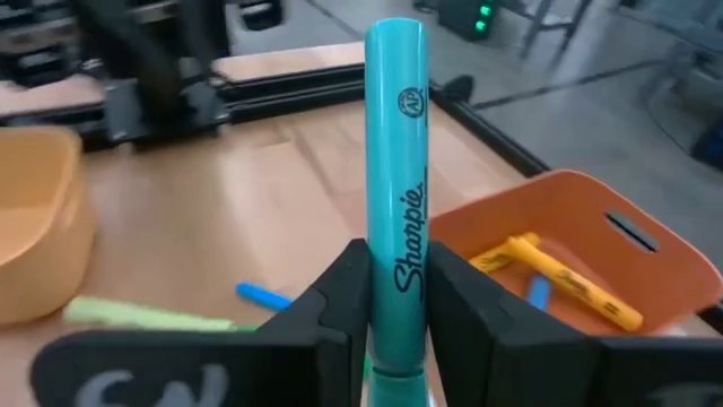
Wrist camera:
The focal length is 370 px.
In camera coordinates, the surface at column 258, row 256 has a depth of 326 mm.
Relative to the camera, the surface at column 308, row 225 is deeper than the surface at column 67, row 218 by 101 mm.
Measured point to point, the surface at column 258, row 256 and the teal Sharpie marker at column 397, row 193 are 245 mm apart.
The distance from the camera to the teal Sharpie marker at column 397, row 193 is 109 mm.
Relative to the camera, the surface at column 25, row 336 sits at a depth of 256 mm.
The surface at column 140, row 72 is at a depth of 251 mm.
